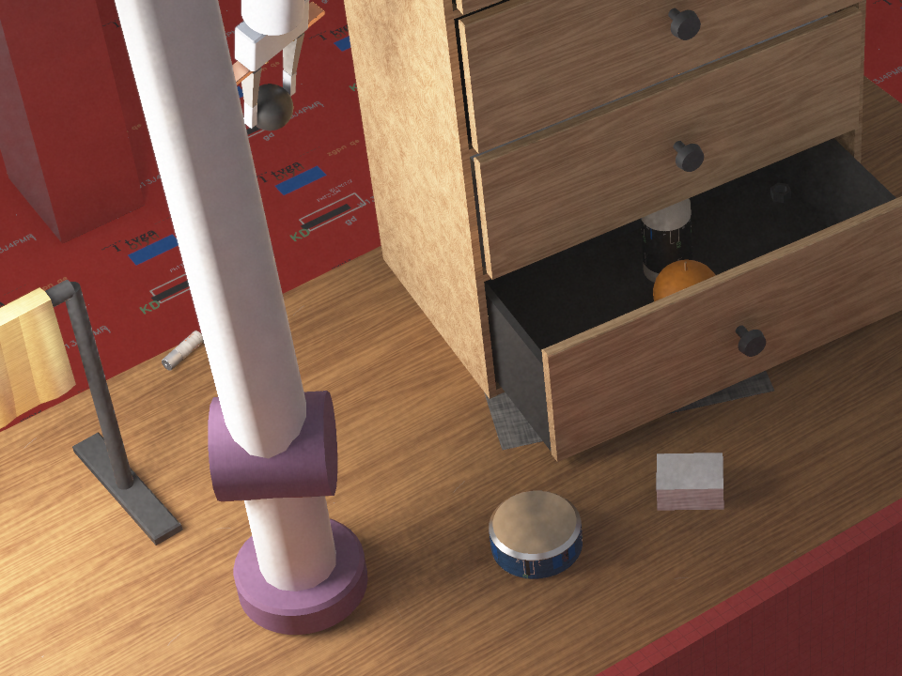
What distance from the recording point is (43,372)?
2.154 m

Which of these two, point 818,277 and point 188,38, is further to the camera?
point 818,277

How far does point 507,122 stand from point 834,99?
0.370 m

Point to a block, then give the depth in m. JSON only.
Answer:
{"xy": [690, 481], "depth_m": 2.228}

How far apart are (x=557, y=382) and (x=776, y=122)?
0.338m

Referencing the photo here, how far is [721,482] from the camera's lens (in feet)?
7.295

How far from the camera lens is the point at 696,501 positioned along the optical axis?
7.324 feet

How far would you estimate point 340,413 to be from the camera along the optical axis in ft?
7.789

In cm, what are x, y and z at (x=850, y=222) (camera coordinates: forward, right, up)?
(227.9, 38.0, 10.9)

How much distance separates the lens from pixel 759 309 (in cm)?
228.7

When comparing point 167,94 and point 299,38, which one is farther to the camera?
point 299,38

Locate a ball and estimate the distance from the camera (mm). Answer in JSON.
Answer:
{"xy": [273, 107], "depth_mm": 2163}

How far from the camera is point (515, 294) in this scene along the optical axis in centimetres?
245.8

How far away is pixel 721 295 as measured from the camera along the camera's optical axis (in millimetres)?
2248

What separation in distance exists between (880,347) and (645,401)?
0.257 metres

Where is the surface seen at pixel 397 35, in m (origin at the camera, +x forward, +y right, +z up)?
(2.186, -0.048, 0.276)

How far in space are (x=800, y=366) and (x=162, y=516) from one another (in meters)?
0.640

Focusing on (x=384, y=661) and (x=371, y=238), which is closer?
(x=384, y=661)

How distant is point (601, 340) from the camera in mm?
2208
